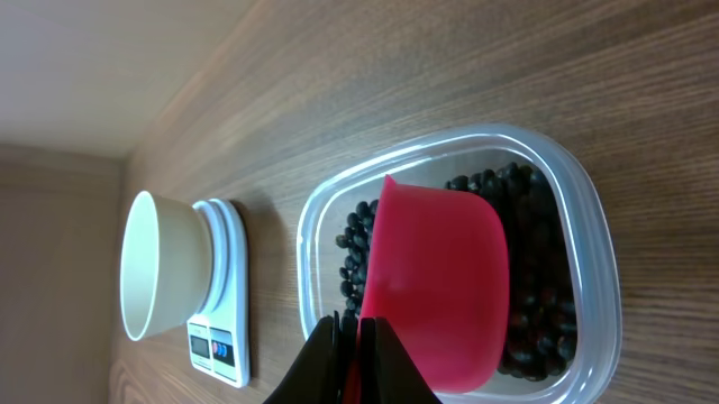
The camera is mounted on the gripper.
### Which one is deeper in the image, the surface at (282, 181) or the surface at (203, 355)?
the surface at (203, 355)

### Does the surface at (26, 135) fall at a range of less than 2000 mm from the camera?
yep

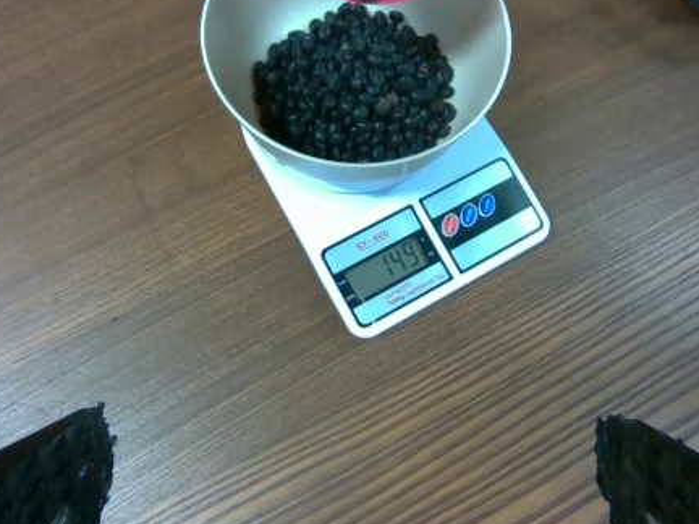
### Which one is deeper in the image, the surface at (411, 209) or the surface at (644, 25)?
the surface at (644, 25)

### Does the surface at (436, 282) fall at a range of less than 700 mm from the camera?
yep

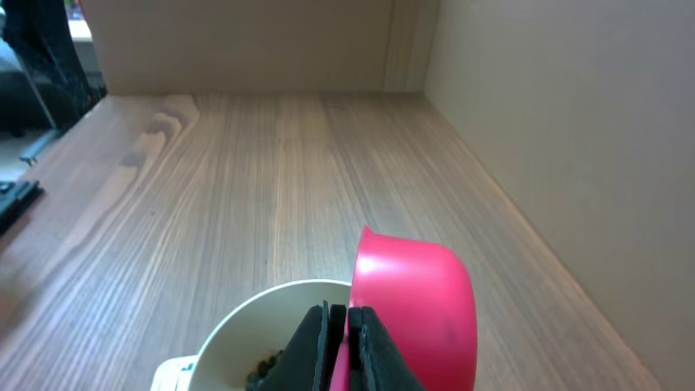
### Which one is deeper in the image, the surface at (528, 186) or the surface at (381, 22)?
the surface at (381, 22)

### Does the surface at (53, 342) fall at a range of less than 200 mm from the camera?
nope

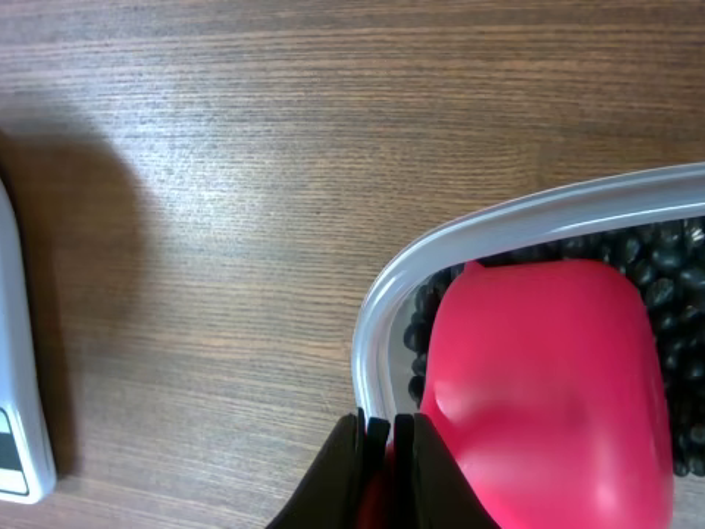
### Which one is deeper in the image, the surface at (699, 237) or the surface at (38, 401)?
the surface at (38, 401)

### Does the surface at (657, 495) fall at a range of less than 70 mm from the camera?
nope

